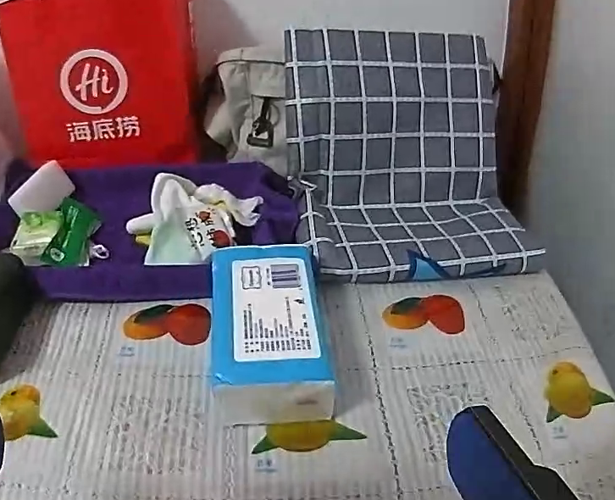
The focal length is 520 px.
Of the spot at (578, 76) and the spot at (266, 289), the one farther from the camera is the spot at (578, 76).
Of the spot at (412, 138) and the spot at (428, 263), the one farther from the camera is the spot at (412, 138).
Of the spot at (317, 333) and the spot at (84, 95), the one farther from the camera is the spot at (84, 95).
The spot at (26, 30) sits 51.8 cm from the camera.
From the spot at (84, 95) to the spot at (578, 76) it is 65.4 cm.
